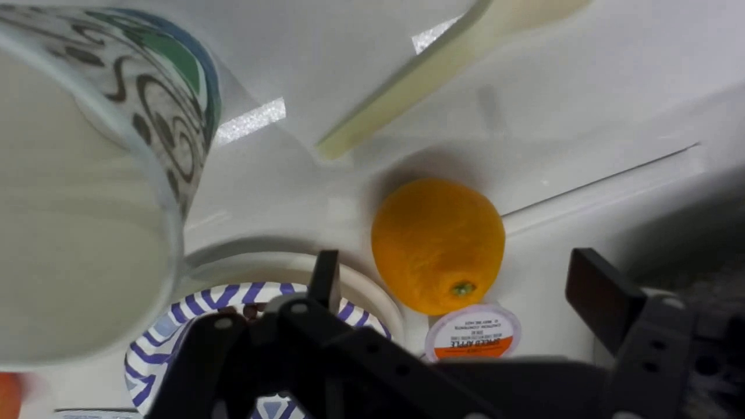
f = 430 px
Is a gripper opening of 8 centimetres wide enough to fit around the fruit at <438, 228>?
[A] Yes
[B] No
-> A
Horizontal direction for moving the round paper bowl at <151, 351> to the fruit at <438, 228>? (left/right)
[A] right
[B] left
-> A
Compared to the round paper bowl at <151, 351>, which way vertically is the fruit at <438, 228> in the image, down or up?
[A] up
[B] down
-> A
